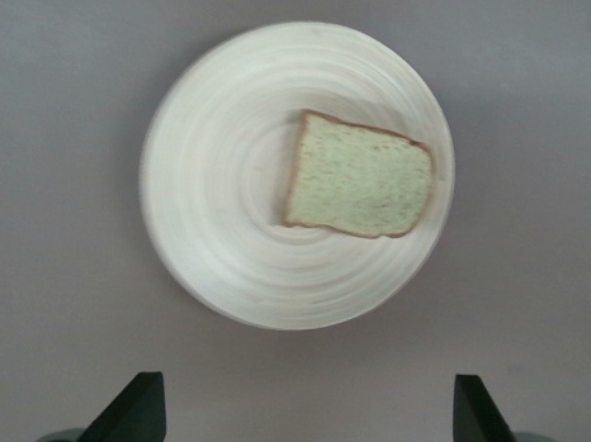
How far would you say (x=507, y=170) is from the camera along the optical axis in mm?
557

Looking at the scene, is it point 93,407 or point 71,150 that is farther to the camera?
point 93,407

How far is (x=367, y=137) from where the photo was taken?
18.53 inches

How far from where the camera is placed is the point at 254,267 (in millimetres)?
506

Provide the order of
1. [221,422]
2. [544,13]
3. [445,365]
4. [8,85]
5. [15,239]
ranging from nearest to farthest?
[8,85] < [15,239] < [544,13] < [221,422] < [445,365]

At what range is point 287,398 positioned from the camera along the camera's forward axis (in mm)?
582

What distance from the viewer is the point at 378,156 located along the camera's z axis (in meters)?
0.476

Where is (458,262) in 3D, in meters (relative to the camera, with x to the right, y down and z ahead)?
(0.197, 0.051, 0.580)

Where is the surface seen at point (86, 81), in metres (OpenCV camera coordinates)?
(-0.182, -0.123, 0.447)

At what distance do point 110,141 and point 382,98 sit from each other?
0.846 feet

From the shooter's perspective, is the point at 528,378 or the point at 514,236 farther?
the point at 528,378

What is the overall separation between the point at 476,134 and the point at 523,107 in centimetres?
6.5

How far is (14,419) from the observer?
52.0 cm

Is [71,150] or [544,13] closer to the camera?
[71,150]

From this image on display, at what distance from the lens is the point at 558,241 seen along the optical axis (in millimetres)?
601

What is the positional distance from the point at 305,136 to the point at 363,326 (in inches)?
9.59

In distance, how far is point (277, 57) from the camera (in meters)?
0.444

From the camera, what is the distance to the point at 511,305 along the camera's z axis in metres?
0.613

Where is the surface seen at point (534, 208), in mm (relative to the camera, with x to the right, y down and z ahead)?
(294, -16, 580)

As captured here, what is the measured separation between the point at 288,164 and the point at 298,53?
105 millimetres

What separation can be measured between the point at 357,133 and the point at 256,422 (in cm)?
35.5

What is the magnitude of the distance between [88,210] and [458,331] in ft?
1.462

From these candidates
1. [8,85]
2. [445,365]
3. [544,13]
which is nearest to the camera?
[8,85]
